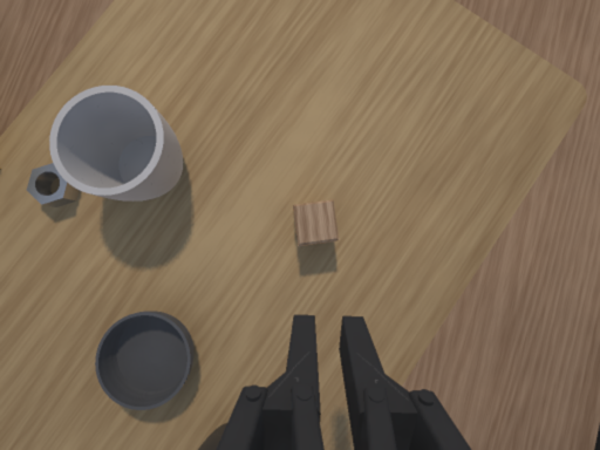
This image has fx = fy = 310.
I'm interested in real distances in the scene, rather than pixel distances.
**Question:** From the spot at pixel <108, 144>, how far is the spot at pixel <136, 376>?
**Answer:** 6.3 in

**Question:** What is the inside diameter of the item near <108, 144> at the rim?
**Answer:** 2.2 in

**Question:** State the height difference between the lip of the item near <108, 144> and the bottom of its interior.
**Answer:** 2.0 in

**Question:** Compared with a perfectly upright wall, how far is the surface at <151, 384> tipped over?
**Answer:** 88 deg

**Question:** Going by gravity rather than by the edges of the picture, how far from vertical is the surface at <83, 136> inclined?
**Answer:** 4 deg

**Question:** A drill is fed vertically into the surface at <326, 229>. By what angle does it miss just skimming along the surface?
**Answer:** 90 deg

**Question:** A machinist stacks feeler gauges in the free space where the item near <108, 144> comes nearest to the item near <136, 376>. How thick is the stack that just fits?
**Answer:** 2.8 in

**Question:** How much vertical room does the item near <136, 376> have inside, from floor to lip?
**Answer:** 0.6 in

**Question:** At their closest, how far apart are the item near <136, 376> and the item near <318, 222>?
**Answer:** 3.6 in

